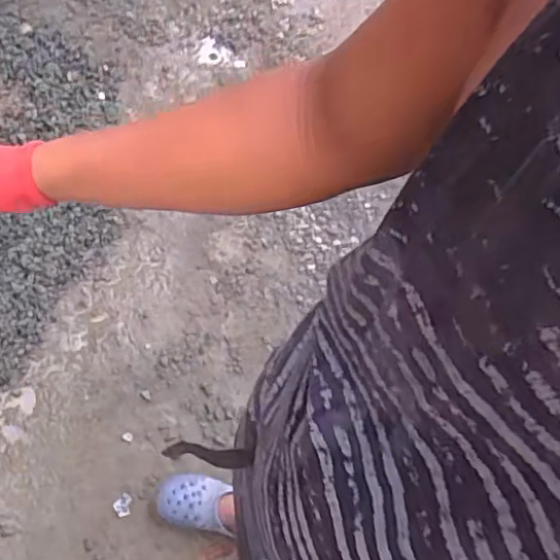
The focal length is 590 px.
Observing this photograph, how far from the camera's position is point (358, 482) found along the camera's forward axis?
1.138 ft

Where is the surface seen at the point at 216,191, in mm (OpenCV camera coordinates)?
(-56, -70, 475)

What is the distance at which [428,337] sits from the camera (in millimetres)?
279

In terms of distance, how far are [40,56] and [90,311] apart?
30.73 inches

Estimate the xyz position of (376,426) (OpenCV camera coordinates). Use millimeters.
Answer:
(46, 81, 345)

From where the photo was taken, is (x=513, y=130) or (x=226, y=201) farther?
(x=226, y=201)

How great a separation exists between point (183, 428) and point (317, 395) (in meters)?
1.088

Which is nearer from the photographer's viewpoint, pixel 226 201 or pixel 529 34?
pixel 529 34

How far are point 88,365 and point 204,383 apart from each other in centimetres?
29.6

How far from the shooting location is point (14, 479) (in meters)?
1.223

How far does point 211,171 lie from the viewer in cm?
46.9

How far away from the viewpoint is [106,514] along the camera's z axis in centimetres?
125.9

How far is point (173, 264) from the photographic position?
1.593m

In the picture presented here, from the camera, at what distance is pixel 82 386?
1.369 metres

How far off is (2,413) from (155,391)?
1.238 feet

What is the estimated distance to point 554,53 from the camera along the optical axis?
22.9 cm

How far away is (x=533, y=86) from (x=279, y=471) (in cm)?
27.5

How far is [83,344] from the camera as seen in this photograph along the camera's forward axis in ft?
4.642

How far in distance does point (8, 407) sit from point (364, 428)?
118.1 cm

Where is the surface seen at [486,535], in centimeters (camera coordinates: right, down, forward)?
(8.0, 10.8, 27.5)
